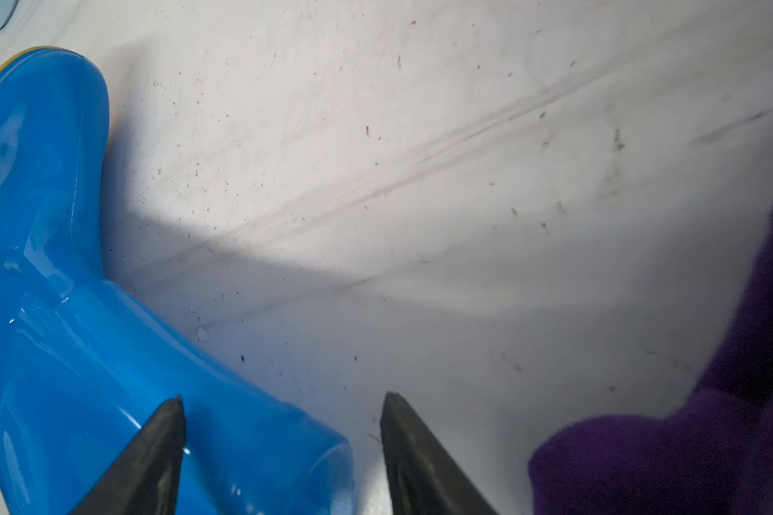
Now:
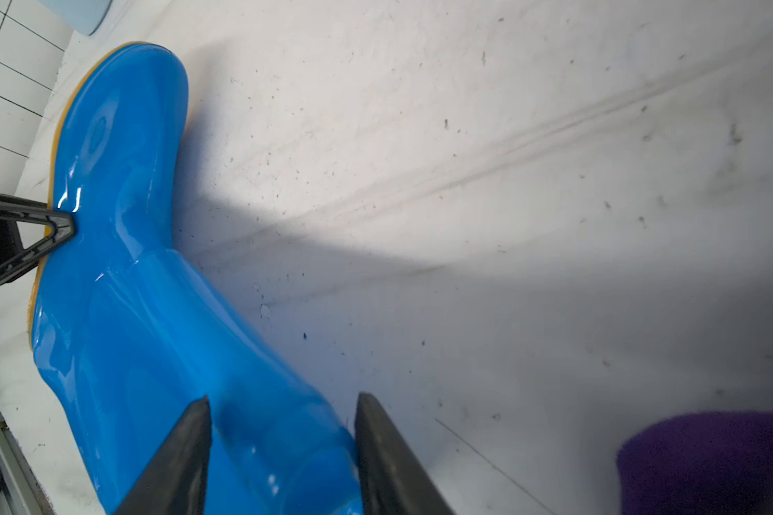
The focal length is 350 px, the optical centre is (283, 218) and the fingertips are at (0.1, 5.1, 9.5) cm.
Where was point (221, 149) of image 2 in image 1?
[148, 160]
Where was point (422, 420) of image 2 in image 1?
[358, 436]
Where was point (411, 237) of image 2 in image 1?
[340, 250]
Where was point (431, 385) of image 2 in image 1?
[365, 400]
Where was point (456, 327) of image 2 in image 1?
[385, 340]
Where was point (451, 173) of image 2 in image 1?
[374, 182]
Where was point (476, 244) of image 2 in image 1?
[400, 255]
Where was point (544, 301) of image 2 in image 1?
[463, 310]
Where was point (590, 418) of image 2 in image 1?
[504, 424]
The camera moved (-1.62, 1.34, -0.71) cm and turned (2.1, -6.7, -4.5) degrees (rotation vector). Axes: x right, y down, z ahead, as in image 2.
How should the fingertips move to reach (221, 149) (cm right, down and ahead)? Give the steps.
In image 1: (148, 160)
Lens distortion: small
Without the rotation = (148, 160) rotated by (-2.1, 6.7, 4.5) degrees = (198, 167)
Parallax in x = 198 - 221 = -23 px
Pixels from centre = 198 - 283 = -85 px
Depth = (focal length × move right - pixels from centre × move ahead) / parallax = (350 × (-1.62) - (-85) × (-0.71)) / (-23) = (-567 - 60.35) / (-23) = -627.35 / (-23) = 27.3 cm
Right of the camera ≈ -4.8 cm
Down from the camera ≈ -5.0 cm
From the fingertips = (right, down, depth) - fingertips = (-4.8, -5.0, 27.3) - (0.1, 5.1, 9.5) = (-4.9, -10.1, 17.8) cm
Would closing now pinch that exact spot? no
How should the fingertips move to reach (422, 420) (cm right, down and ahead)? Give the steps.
In image 1: (358, 436)
Lens distortion: small
Without the rotation = (358, 436) rotated by (-2.1, 6.7, 4.5) degrees = (385, 468)
Parallax in y = 468 - 420 = 48 px
Pixels from centre = 468 - 218 = 250 px
Depth = (focal length × move down - pixels from centre × move ahead) / parallax = (350 × 1.34 - 250 × (-0.71)) / 48 = (469 - (-177.5)) / 48 = 646.5 / 48 = 13.5 cm
Right of the camera ≈ 5.4 cm
Down from the camera ≈ 7.3 cm
From the fingertips = (right, down, depth) - fingertips = (5.4, 7.3, 13.5) - (0.1, 5.1, 9.5) = (5.3, 2.2, 4.0) cm
Would closing now pinch that exact spot? no
